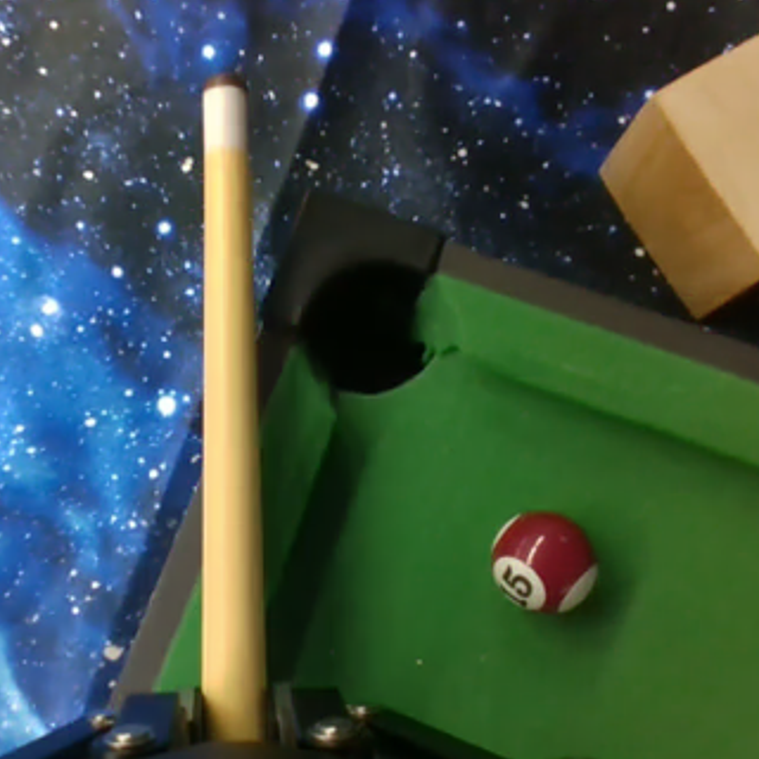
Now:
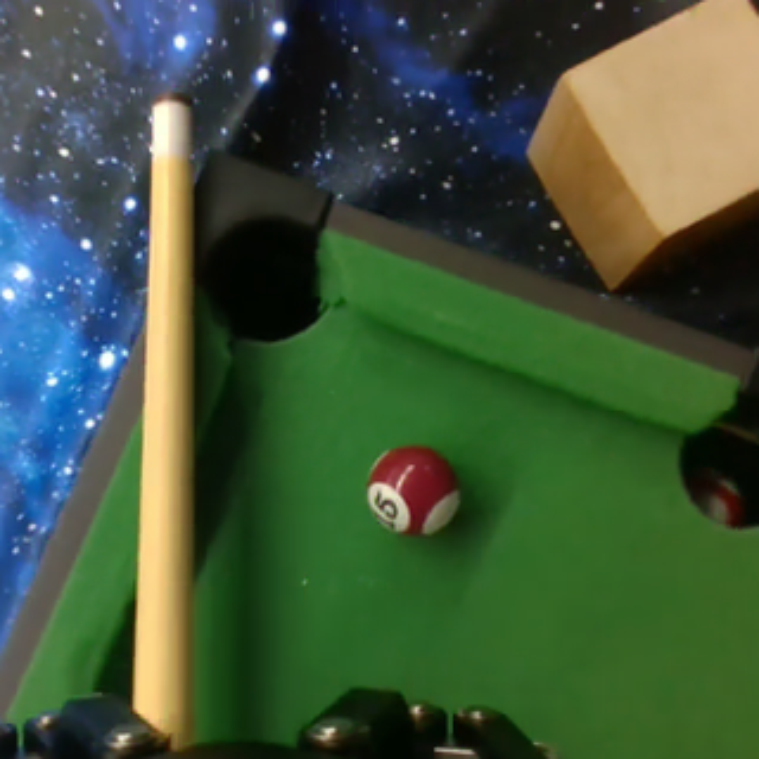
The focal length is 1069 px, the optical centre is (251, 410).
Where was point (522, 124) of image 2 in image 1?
[595, 138]
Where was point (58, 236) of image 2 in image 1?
[86, 264]
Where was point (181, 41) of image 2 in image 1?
[210, 51]
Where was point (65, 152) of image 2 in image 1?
[89, 175]
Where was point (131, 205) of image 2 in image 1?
[165, 228]
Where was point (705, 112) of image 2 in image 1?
out of view
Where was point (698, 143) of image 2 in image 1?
out of view
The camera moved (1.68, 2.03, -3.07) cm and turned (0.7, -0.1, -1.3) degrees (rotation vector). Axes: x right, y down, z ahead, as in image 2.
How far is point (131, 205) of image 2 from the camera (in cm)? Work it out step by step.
In image 1: (165, 228)
Lens distortion: small
Corrected for the turn = (165, 228) rotated by (-0.7, 0.1, 1.3) degrees = (171, 240)
Disparity in x = 171 - 131 = 40 px
Pixels from centre = 171 - 251 = -80 px
Depth = (focal length * move right - pixels from centre * move ahead) / disparity = (1069 * 1.68 - (-80) * (-3.07)) / 40 = (1795.92 - 245.6) / 40 = 1550.32 / 40 = 38.8 cm
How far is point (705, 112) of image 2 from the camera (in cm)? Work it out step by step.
In image 1: out of view, so can't triangulate
Depth by eye ~ 31.3 cm
